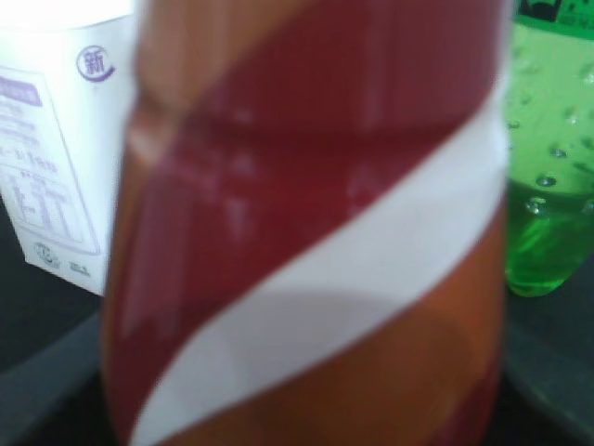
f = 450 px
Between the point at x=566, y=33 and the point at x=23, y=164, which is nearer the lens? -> The point at x=566, y=33
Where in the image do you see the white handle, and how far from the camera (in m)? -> There isn't a white handle in this view.
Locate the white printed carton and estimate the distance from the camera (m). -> x=56, y=167, 0.14 m
